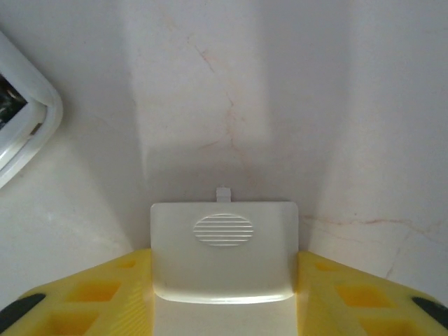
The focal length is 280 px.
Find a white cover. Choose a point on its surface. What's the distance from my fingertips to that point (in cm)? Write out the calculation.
Where the fingertips would meet: at (226, 266), depth ≈ 9.4 cm
White cover: at (224, 245), depth ≈ 8.8 cm
Ahead = object depth − fingertip depth = 8.8 − 9.4 = -0.6 cm
Right of the fingertips ≈ -0.1 cm
Down from the fingertips ≈ -0.9 cm
Straight-line distance = √(ahead² + right² + down²) = √((-0.6)² + (-0.1)² + (-0.9)²) = 1.1 cm
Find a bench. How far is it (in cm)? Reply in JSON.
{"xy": [336, 105], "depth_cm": 8.9}
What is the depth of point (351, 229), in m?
0.093
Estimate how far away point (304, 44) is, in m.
0.087
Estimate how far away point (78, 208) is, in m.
0.094
